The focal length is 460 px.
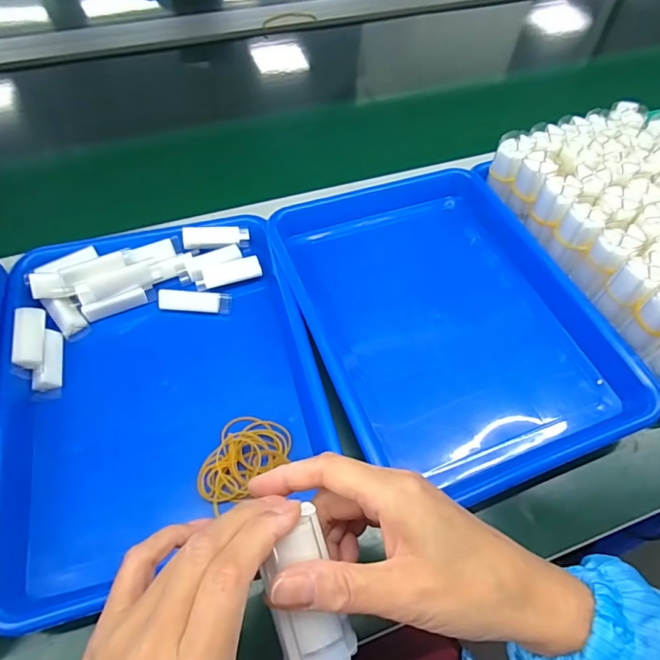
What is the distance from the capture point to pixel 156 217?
2.229 meters

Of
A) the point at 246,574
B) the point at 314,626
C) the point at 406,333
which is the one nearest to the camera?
the point at 246,574

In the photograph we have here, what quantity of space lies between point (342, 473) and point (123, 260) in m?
0.319

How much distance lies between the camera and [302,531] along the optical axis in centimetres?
21.2

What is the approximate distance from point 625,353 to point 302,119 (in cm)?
240.2

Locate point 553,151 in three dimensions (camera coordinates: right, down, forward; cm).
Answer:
(22.9, -18.1, 48.5)

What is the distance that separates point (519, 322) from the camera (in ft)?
1.409

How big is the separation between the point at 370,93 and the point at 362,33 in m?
0.271

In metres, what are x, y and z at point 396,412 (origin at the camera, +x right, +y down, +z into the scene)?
(0.058, 0.071, 0.394)

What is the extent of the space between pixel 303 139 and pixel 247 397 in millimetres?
2361

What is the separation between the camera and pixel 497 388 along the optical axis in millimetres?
403

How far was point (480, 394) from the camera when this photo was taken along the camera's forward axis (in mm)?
401

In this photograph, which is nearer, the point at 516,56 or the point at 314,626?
the point at 314,626

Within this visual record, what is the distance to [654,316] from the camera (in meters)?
0.382

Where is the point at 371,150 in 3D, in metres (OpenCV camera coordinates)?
(0.242, -1.019, 2.725)

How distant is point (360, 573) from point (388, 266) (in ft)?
1.045

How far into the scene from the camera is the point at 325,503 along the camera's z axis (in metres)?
0.247

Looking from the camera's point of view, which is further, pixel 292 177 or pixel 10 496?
pixel 292 177

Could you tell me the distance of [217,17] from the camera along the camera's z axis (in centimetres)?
146.0

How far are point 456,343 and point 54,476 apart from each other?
1.145ft

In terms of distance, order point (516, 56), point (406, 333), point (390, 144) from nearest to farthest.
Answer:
point (406, 333) → point (516, 56) → point (390, 144)

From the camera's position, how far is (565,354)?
415mm
